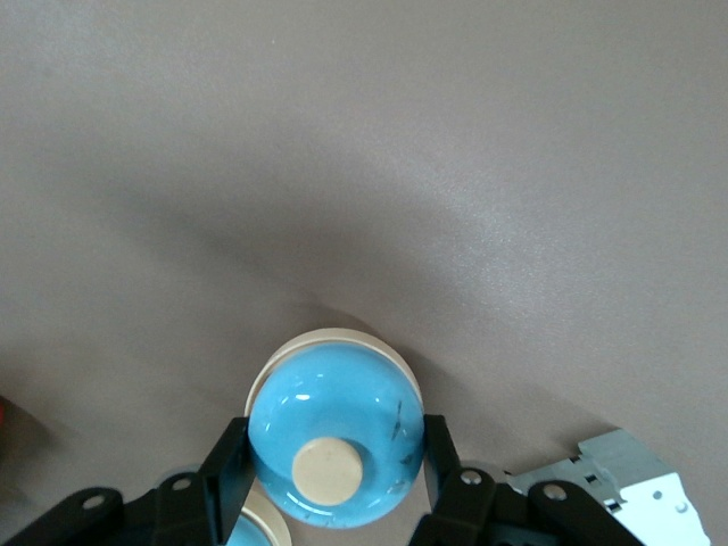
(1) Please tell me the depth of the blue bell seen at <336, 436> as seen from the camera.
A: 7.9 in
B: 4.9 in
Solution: B
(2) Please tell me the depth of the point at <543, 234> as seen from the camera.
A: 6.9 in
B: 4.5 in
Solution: A
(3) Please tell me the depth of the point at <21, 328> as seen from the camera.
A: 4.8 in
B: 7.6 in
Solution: B
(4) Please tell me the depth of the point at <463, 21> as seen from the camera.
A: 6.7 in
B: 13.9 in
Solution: A
